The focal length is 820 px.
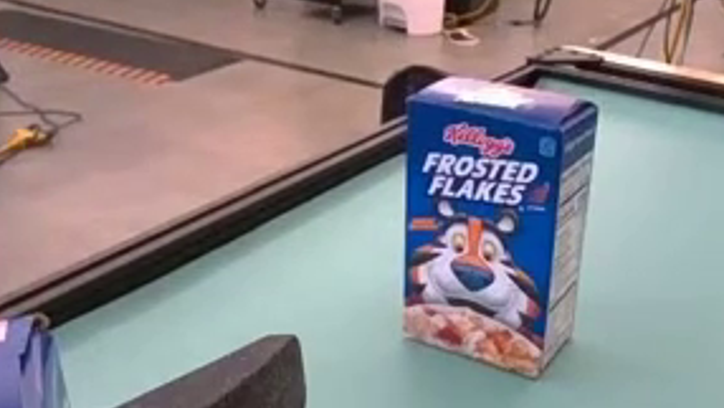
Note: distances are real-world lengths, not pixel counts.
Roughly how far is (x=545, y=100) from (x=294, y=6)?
5.095 m

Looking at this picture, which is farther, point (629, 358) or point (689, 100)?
point (689, 100)

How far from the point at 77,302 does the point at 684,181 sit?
1.336ft

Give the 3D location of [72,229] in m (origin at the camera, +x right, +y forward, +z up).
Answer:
(-0.818, 2.615, -0.077)

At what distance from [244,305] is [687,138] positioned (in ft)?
1.358

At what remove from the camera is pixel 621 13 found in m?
5.310

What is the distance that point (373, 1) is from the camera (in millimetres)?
5282

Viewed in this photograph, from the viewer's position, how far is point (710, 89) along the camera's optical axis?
0.770m

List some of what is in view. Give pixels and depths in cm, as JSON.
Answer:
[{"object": "blue boxes", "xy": [494, 221], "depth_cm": 35.5}]

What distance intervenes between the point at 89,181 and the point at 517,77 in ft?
7.741

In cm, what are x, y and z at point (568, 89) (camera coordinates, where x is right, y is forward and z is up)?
(20.3, 78.5, 11.2)

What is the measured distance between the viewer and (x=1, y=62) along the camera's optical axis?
13.602ft

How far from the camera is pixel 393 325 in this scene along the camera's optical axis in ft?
1.365

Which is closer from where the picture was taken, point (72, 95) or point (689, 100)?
point (689, 100)

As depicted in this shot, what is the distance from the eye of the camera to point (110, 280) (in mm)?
440

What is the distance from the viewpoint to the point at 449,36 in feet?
15.764

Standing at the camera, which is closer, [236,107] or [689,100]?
[689,100]

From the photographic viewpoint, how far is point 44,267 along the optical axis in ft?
7.815
